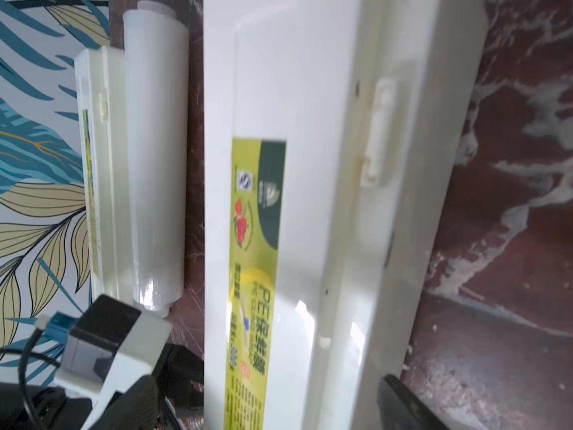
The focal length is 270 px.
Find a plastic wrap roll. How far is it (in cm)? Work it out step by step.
Location: (156, 37)
Edge pixels: (128, 157), (185, 155)
Size in pixels = √((185 - 128)² + (157 - 155)²) = 57 px
Real size ≈ 6.2 cm
Depth = focal length × real size / size in pixels = 270 × 6.2 / 57 = 29.4 cm
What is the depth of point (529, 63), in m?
0.117
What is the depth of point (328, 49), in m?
0.081
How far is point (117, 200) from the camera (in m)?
0.331
